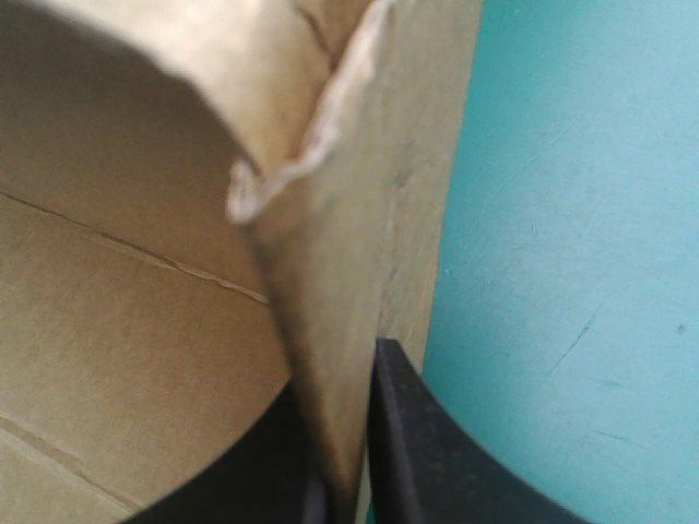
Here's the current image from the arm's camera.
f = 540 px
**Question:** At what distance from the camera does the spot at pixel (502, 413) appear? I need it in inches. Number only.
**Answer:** 9.5

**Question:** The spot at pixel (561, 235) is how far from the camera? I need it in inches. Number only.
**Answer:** 10.5

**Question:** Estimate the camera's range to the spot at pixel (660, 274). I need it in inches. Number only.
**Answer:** 9.7

